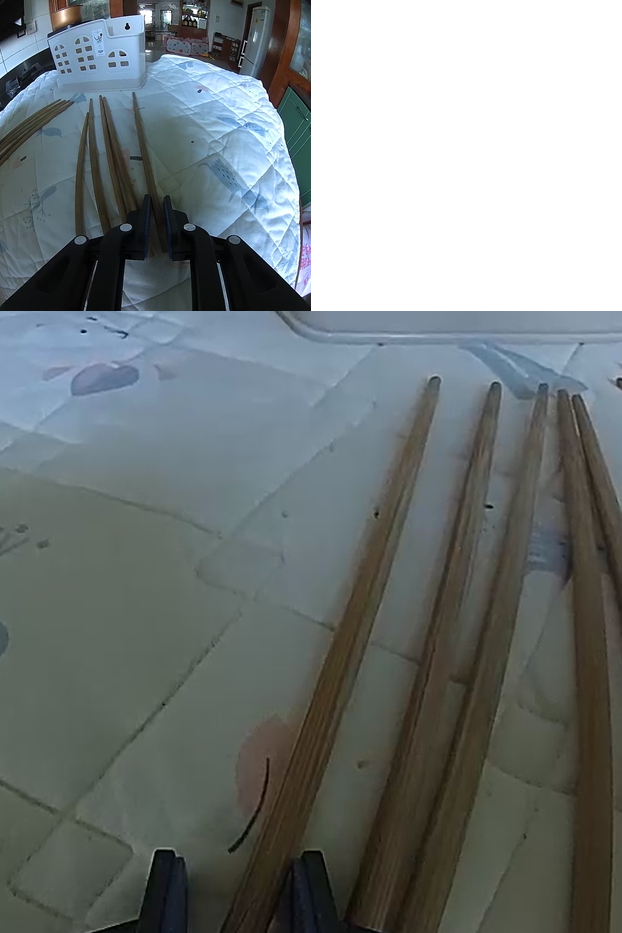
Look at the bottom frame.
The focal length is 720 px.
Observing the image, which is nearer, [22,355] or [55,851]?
[55,851]

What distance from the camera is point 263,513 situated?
0.184 m

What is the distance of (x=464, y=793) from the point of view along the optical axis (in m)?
0.140

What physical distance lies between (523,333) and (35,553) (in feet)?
0.690

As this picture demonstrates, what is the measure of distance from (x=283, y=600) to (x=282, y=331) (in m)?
0.131

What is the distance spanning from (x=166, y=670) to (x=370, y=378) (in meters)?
0.135

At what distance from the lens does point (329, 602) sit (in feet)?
0.549

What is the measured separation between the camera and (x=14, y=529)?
171 millimetres

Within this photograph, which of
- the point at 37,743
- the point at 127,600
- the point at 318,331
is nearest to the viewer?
the point at 37,743

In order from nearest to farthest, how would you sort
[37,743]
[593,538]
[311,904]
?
[311,904]
[37,743]
[593,538]

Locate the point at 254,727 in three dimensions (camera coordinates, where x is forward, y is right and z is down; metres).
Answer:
(0.144, -0.011, 0.021)

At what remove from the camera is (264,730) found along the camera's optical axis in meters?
0.143

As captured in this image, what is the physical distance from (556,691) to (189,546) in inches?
3.68

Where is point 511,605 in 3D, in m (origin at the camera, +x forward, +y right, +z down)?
(0.174, 0.050, -0.005)

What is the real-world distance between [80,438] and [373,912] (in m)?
0.151

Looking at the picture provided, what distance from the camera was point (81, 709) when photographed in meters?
0.141

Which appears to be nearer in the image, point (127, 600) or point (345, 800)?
point (345, 800)

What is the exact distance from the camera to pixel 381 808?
13.5cm

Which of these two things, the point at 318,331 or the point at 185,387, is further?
the point at 318,331

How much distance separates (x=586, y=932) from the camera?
0.122 meters

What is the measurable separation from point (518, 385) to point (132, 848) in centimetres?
20.7

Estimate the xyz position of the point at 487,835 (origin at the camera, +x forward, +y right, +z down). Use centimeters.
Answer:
(13.5, 3.5, 4.1)

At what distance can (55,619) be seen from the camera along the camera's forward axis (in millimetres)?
155
